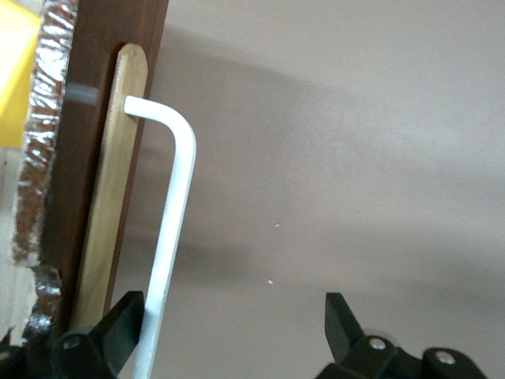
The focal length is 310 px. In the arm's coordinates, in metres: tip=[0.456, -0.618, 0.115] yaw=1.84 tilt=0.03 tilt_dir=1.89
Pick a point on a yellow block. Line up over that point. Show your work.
Yellow block: at (20, 25)
Where the gripper would land: (239, 248)
Error right in the picture ≈ -0.095 m
Error up in the picture ≈ 0.141 m
Picture right, in the arm's axes = (cos(yaw), sin(yaw)) = (cos(1.84), sin(1.84)) = (-0.266, 0.964)
Picture up, in the arm's axes = (-sin(yaw), cos(yaw)) = (-0.964, -0.266)
Move = error right × picture right + error up × picture up = -0.095 × (-0.266, 0.964) + 0.141 × (-0.964, -0.266) = (-0.111, -0.129) m
Goal = tip + move = (0.456, -0.618) + (-0.111, -0.129) = (0.345, -0.747) m
Length of the move = √((-0.111)² + (-0.129)²) = 0.170 m
Lined up to begin with (within 0.02 m)? 0.170 ≥ 0.02, so no
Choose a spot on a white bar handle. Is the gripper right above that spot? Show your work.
White bar handle: at (137, 106)
Where the gripper would land: (239, 248)
Error right in the picture ≈ -0.040 m
Error up in the picture ≈ 0.102 m
Picture right, in the arm's axes = (cos(yaw), sin(yaw)) = (cos(1.84), sin(1.84)) = (-0.266, 0.964)
Picture up, in the arm's axes = (-sin(yaw), cos(yaw)) = (-0.964, -0.266)
Move = error right × picture right + error up × picture up = -0.040 × (-0.266, 0.964) + 0.102 × (-0.964, -0.266) = (-0.088, -0.066) m
Goal = tip + move = (0.456, -0.618) + (-0.088, -0.066) = (0.368, -0.684) m
Length of the move = √((-0.088)² + (-0.066)²) = 0.110 m
Lined up (within 0.02 m)? 0.110 ≥ 0.02, so no
